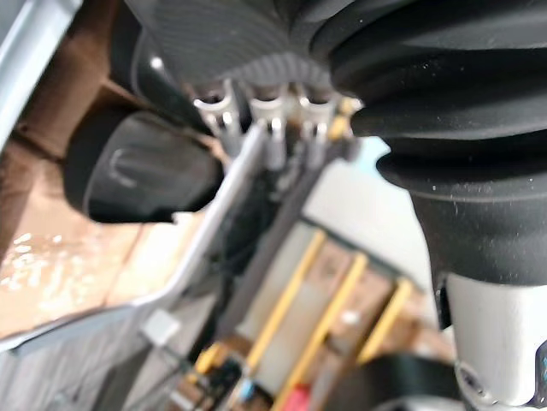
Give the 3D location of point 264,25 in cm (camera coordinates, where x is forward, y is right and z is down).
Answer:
(7.2, -0.5, -5.3)

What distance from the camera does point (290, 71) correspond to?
0.090 metres

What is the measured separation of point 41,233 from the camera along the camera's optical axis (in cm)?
31.5

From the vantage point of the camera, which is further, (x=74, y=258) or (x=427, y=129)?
(x=74, y=258)

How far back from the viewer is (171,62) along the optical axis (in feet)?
0.296

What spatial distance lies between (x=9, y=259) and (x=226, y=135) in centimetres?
33.7

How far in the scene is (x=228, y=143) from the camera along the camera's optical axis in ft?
0.548

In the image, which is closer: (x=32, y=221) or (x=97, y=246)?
(x=32, y=221)

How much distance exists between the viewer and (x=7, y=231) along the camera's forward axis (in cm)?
29.0

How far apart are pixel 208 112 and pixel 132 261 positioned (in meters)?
0.453

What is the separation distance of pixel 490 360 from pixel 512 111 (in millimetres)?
89

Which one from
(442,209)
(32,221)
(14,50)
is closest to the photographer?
(442,209)

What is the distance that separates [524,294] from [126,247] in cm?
51.6

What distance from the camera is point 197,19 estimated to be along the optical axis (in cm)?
7.6

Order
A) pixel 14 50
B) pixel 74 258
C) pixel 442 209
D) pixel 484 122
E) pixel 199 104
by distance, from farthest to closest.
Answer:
pixel 74 258
pixel 14 50
pixel 199 104
pixel 442 209
pixel 484 122

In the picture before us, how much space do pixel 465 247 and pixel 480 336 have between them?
34 mm

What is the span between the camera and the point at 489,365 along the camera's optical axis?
0.091 meters

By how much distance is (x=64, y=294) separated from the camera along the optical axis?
392 mm

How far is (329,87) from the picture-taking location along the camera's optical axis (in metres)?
0.115

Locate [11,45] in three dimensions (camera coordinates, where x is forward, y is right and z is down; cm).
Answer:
(23.5, -25.3, -15.8)

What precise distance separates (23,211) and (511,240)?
420 mm

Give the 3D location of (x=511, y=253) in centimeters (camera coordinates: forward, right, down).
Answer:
(7.4, 6.5, 1.1)
